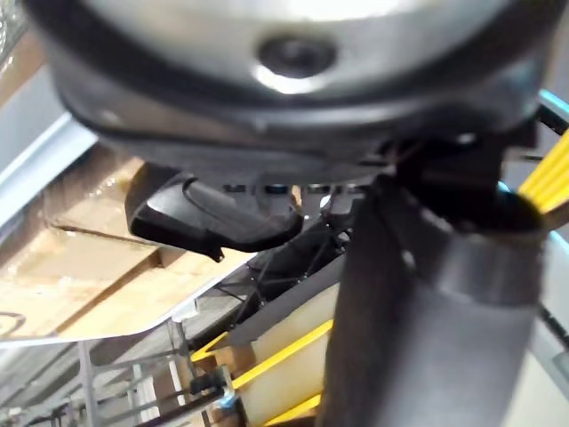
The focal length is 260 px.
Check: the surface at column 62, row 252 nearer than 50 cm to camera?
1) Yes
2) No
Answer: 1) Yes
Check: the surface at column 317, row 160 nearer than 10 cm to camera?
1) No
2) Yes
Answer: 2) Yes
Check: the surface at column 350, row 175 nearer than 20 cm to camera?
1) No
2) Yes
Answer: 2) Yes
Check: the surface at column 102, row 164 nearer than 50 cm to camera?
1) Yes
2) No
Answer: 1) Yes
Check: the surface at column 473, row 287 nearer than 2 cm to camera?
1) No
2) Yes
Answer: 1) No
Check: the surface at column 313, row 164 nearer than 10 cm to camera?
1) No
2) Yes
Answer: 2) Yes
